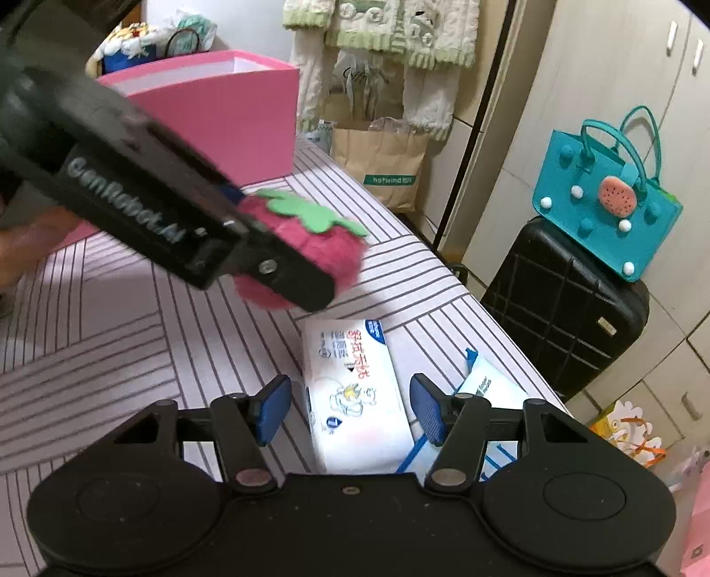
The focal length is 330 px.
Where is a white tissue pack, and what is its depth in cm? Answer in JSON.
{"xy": [360, 433], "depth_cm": 12.8}
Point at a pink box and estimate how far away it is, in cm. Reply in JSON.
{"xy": [230, 103], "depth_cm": 20.8}
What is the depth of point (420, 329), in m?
0.20
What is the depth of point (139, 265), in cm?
19.6
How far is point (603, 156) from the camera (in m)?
0.42
